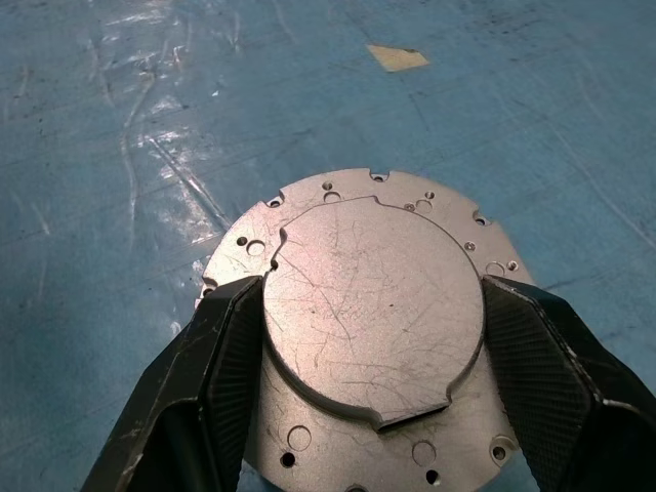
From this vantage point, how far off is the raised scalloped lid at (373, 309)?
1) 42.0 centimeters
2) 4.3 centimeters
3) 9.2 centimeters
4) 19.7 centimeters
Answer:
3
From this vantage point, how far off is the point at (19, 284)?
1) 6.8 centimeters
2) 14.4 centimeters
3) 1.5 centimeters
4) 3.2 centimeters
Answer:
2
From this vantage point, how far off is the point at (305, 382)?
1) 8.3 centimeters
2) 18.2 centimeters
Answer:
1
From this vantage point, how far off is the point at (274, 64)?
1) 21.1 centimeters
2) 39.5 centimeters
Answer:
1
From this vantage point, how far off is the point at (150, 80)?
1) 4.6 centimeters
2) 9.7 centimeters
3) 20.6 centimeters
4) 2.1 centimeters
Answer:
3
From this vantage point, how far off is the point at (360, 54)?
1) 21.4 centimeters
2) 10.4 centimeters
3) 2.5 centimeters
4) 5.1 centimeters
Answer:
1
